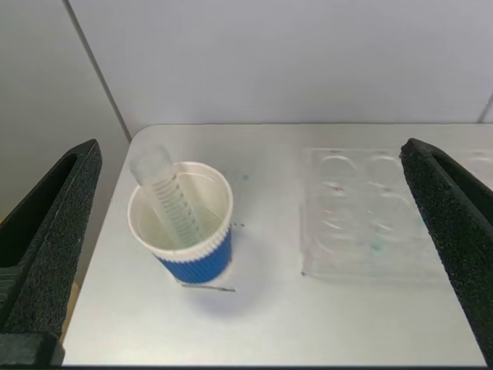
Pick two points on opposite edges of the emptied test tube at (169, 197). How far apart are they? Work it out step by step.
True size ~ 2.9 cm
Edge pixels: (152, 207), (184, 190)
Apparent size = sqrt((184 - 152)**2 + (207 - 190)**2) = 36 px
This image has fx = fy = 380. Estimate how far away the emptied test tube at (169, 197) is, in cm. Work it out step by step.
Distance = focal length * true size / apparent size = 380 * 2.9 / 36 = 30.6 cm
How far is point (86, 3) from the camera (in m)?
0.348
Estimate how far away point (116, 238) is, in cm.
39.0
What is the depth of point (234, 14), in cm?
33.8
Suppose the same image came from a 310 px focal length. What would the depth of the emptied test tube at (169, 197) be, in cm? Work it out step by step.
Distance = focal length * true size / apparent size = 310 * 2.9 / 36 = 25.0 cm
